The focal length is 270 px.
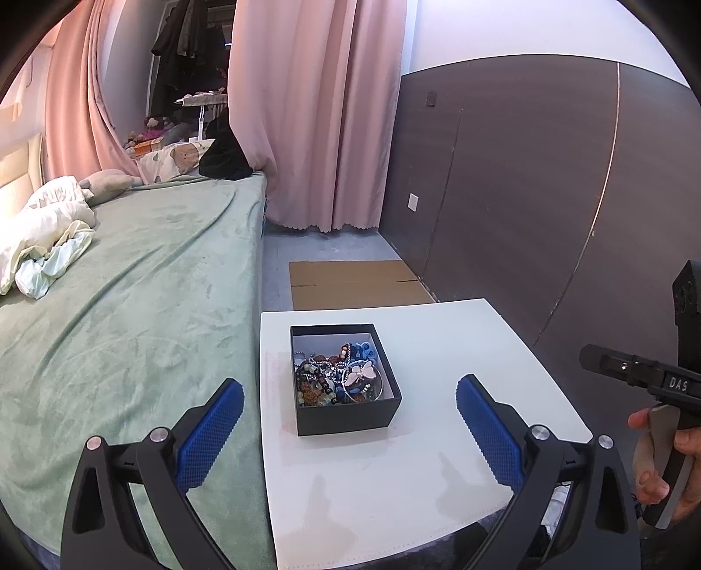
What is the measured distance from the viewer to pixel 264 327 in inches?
15.53

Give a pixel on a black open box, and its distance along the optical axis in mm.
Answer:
[346,416], 253 mm

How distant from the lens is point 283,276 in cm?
134.9

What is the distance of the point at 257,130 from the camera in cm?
122.0

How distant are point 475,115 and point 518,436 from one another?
122.1 centimetres

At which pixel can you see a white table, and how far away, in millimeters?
(460, 351), 399 millimeters

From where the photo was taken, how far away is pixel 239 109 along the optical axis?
3.564 feet

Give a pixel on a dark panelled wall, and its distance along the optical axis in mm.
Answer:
(525, 197), 714 mm

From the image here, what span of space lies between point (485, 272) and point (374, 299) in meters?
0.527

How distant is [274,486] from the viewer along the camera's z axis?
0.686 feet

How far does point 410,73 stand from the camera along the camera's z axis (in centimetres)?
120.8

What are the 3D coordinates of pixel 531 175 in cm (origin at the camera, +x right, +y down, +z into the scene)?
(59.6, -40.9, 67.0)

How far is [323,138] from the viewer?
1397 mm

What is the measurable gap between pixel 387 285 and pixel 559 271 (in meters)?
0.874

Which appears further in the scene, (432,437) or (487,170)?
(487,170)

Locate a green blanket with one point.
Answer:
[122,315]

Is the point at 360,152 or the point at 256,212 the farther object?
the point at 360,152

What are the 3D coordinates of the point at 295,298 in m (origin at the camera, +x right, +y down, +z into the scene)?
(-0.252, -0.007, 1.216)

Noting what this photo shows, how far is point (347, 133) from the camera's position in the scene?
4.567 feet

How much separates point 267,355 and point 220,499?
0.665 ft

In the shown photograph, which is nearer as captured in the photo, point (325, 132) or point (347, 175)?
point (325, 132)
